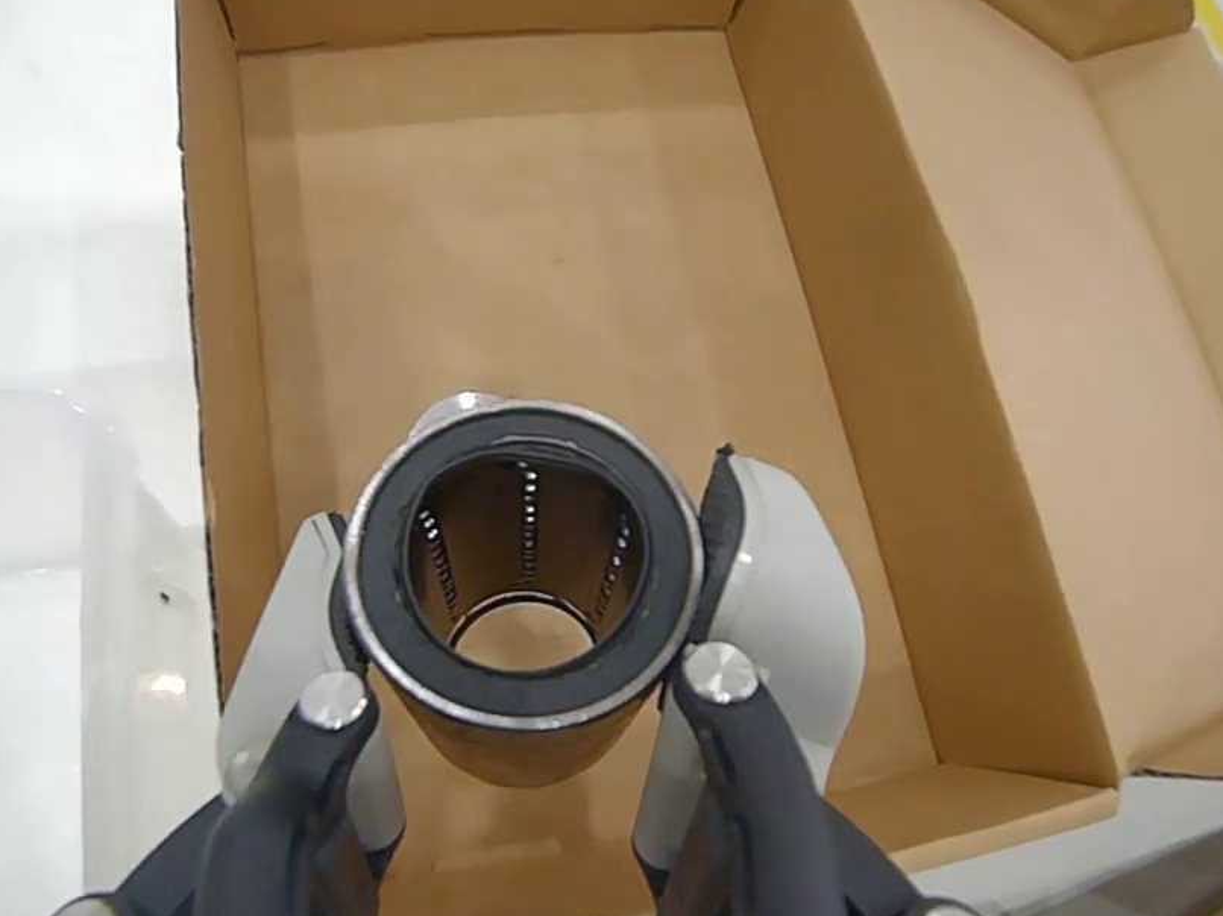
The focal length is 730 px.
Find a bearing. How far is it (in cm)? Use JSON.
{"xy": [518, 702], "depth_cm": 9.6}
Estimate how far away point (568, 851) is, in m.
0.213
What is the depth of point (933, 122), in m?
0.225
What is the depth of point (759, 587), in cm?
9.8
